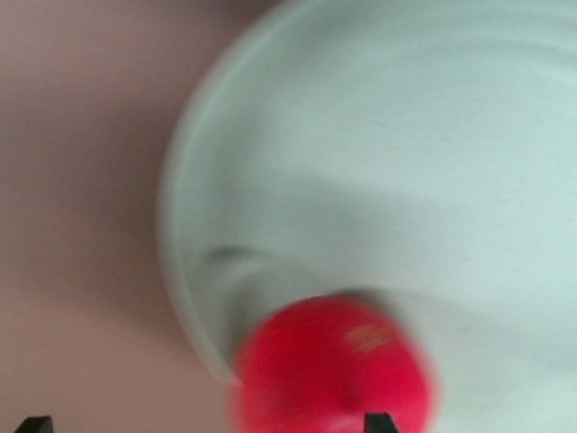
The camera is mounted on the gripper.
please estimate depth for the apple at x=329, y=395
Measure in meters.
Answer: 0.181 meters or so.
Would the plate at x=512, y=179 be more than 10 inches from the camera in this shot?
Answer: nope
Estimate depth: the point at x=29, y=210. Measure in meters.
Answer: The depth is 0.267 meters.
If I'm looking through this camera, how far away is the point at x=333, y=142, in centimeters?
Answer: 20.0 centimeters or so.
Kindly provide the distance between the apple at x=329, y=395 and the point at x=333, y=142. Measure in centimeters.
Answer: Approximately 9.2 centimeters.
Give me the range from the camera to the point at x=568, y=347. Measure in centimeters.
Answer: The camera is 21.1 centimeters from the point at x=568, y=347.
